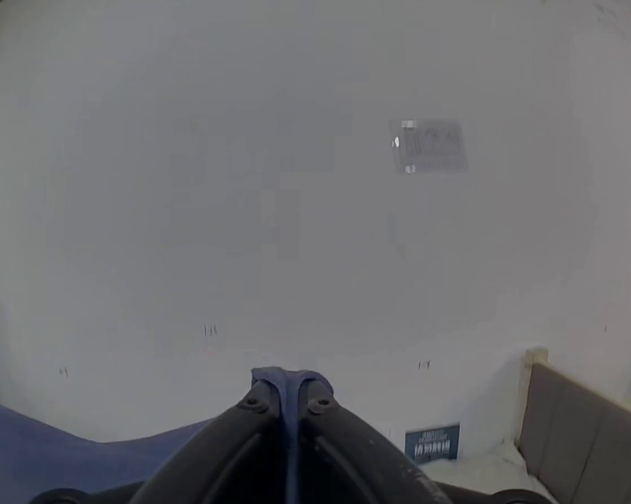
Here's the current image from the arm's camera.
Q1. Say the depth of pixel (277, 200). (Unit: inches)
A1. 34.8 inches

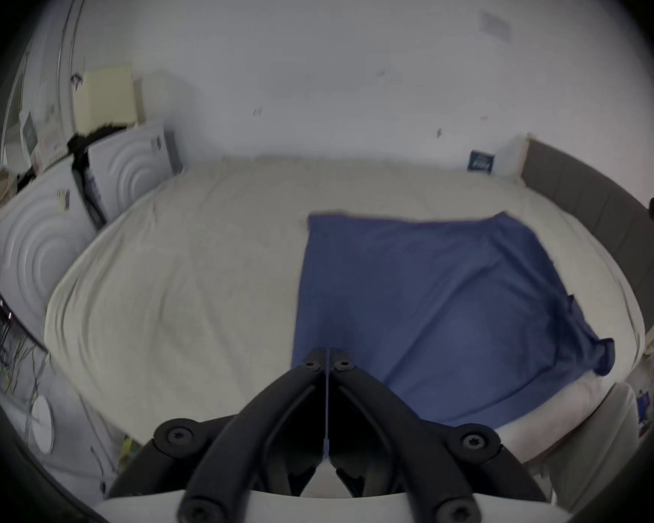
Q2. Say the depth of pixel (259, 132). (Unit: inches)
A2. 39.9 inches

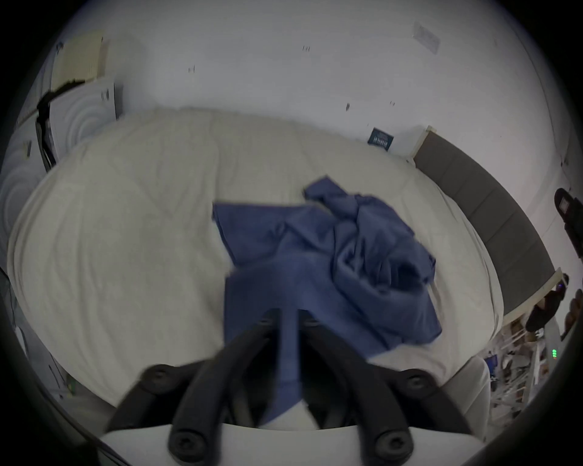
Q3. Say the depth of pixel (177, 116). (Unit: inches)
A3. 21.8 inches

